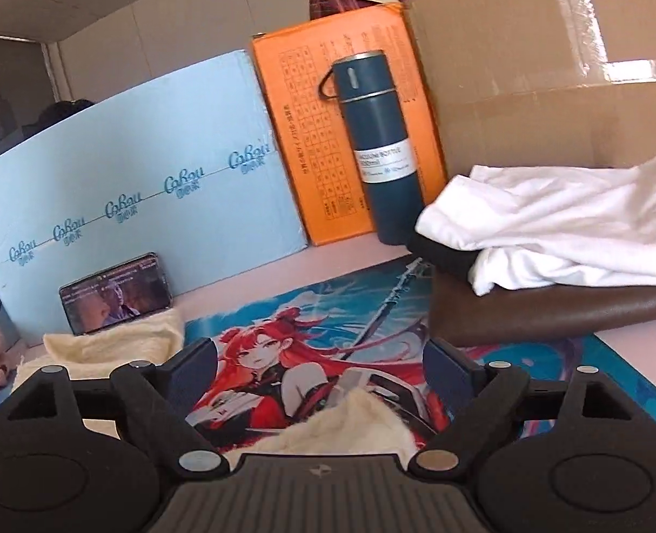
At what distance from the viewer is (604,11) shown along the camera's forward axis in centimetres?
31.5

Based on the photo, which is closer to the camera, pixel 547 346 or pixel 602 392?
pixel 602 392

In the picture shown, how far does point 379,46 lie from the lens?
0.440 metres

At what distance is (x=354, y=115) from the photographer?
0.421 metres

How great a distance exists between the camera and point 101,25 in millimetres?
3241

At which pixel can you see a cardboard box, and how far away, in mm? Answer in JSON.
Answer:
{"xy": [574, 66], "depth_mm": 360}

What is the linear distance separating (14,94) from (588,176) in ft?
13.611

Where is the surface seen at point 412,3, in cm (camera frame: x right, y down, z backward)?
(10.1, -30.7, -39.4)

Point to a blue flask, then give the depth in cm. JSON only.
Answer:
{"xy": [379, 141], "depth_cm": 42.2}

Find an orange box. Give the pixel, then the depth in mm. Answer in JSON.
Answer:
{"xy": [299, 115], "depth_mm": 478}

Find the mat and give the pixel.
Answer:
(655, 403)

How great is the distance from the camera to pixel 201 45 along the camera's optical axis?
3.464 meters

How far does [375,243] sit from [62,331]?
465 mm

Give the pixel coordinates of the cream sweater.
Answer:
(347, 428)

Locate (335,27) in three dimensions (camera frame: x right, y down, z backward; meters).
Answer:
(0.011, -0.293, -0.435)

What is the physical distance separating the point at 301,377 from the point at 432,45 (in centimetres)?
38.5

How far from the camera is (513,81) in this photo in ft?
1.296

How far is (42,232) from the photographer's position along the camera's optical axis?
445 mm

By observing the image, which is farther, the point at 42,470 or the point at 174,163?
the point at 174,163

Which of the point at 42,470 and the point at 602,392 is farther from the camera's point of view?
the point at 602,392

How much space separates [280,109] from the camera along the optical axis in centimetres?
47.5

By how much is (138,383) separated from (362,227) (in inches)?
18.26
